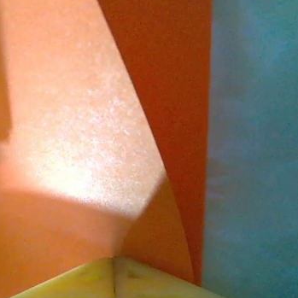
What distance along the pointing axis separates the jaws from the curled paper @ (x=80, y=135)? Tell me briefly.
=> Around 1.3 cm forward.
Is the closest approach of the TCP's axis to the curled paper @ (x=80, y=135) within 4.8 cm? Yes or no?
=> yes
